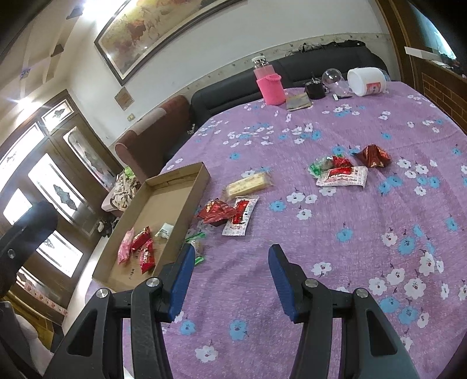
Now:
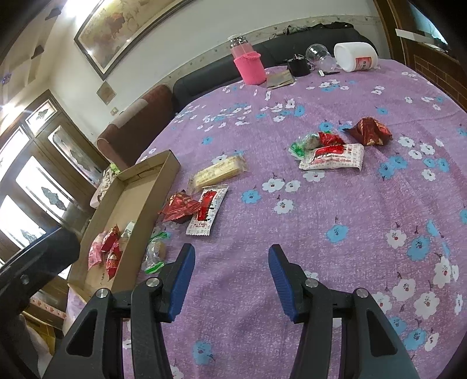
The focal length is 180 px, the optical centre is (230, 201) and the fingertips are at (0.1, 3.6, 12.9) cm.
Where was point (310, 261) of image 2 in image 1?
[324, 255]
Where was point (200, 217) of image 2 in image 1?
[235, 221]
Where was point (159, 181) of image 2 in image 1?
[194, 189]
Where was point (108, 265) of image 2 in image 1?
[142, 261]
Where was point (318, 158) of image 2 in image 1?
[331, 177]
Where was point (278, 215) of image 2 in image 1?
[300, 221]
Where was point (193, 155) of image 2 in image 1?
[222, 169]
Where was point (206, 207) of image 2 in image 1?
[240, 213]
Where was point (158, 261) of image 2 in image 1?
[197, 256]
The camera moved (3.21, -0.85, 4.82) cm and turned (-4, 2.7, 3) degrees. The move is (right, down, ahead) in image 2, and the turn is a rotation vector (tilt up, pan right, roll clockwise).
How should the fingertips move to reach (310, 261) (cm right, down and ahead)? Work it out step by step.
Match in image 1: (324, 255)
Lens distortion: too large to triangulate
Depth by eye ≈ 13.3 cm
Right of the camera ≈ 6.6 cm
Down from the camera ≈ 5.0 cm
From the fingertips = (right, down, depth) − fingertips = (6.6, 5.0, 13.3) − (0.1, 3.6, 12.9) = (6.5, 1.4, 0.4) cm
If I closed now, would that point be between the fingertips? no
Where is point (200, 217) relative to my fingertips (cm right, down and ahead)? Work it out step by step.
Match in image 1: (235, 221)
Lens distortion: small
Corrected for the turn = (235, 221) rotated by (4, -2.7, -3) degrees = (227, 208)
Disparity in x = 227 − 200 = 27 px
Pixels from centre = 227 − 230 = -3 px
Depth = (focal length × move right − pixels from centre × move ahead) / disparity = (180 × 3.21 − (-3) × 4.82) / 27 = (577.8 − (-14.46)) / 27 = 592.26 / 27 = 21.9 cm
Right of the camera ≈ -3.8 cm
Down from the camera ≈ 2.0 cm
From the fingertips = (right, down, depth) − fingertips = (-3.8, 2.0, 21.9) − (0.1, 3.6, 12.9) = (-3.9, -1.6, 9.0) cm
If I closed now, would that point be between the fingertips? no
